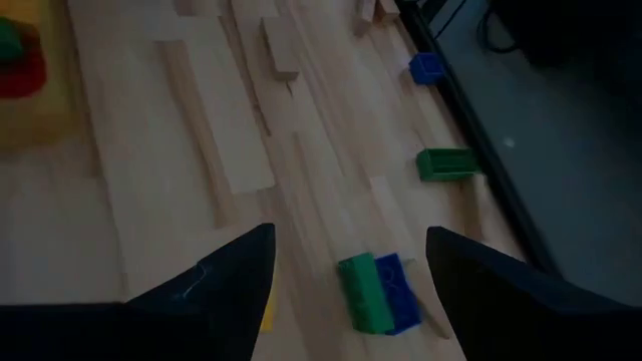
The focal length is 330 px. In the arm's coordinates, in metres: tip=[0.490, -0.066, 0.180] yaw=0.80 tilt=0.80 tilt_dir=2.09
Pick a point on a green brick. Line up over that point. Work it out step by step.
Green brick: at (371, 314)
Where the gripper would land: (273, 287)
Error right in the picture ≈ 0.077 m
Error up in the picture ≈ -0.020 m
Picture right, in the arm's axes = (cos(yaw), sin(yaw)) = (cos(0.80), sin(0.80)) = (0.697, 0.717)
Picture up, in the arm's axes = (-sin(yaw), cos(yaw)) = (-0.717, 0.697)
Move = error right × picture right + error up × picture up = 0.077 × (0.697, 0.717) + (-0.020) × (-0.717, 0.697) = (0.068, 0.041) m
Goal = tip + move = (0.490, -0.066) + (0.068, 0.041) = (0.558, -0.025) m
Distance to move = √(0.068² + 0.041²) = 0.079 m
Lined up already (within 0.02 m)? 0.079 ≥ 0.02, so no
